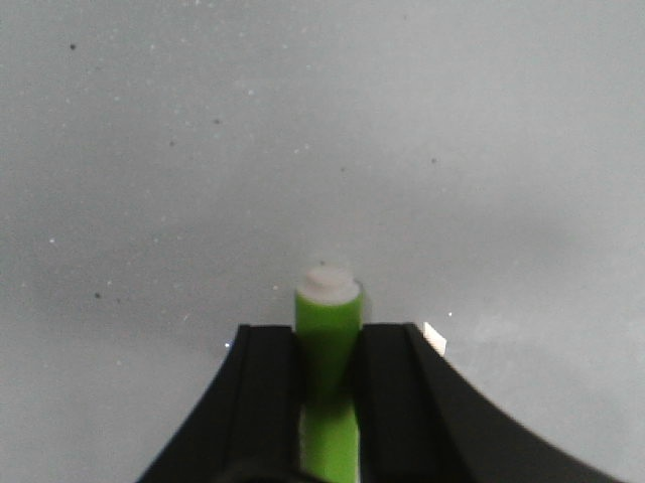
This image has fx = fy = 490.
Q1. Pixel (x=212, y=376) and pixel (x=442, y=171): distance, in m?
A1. 0.081 m

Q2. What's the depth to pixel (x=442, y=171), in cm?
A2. 12.3 cm

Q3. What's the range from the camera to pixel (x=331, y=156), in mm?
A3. 122 mm

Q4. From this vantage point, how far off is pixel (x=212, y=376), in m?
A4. 0.134 m

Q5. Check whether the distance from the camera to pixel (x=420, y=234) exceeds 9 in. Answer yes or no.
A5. no

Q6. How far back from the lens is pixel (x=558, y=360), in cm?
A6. 13.5 cm

